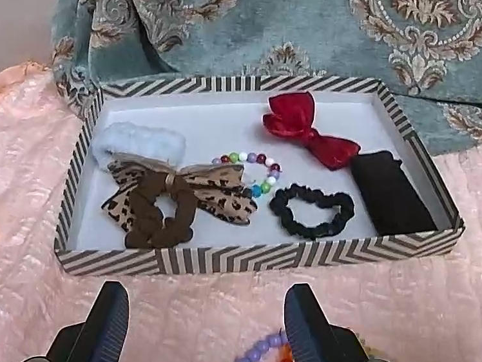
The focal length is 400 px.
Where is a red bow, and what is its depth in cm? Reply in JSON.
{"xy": [290, 119], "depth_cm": 39.5}
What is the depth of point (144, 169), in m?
0.342
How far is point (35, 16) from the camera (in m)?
0.521
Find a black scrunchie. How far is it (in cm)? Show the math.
Location: (339, 201)
Edge pixels: (269, 206), (349, 220)
Apparent span = sqrt((349 - 269)**2 + (220 - 206)**2) = 81 px
True span ~ 6.9 cm
Distance = focal length * true span / apparent span = 400 * 6.9 / 81 = 34.1 cm
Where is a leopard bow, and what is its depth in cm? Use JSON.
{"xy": [218, 189], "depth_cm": 33.5}
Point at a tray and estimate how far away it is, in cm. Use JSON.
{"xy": [218, 113], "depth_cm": 43.8}
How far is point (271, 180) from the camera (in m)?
0.360
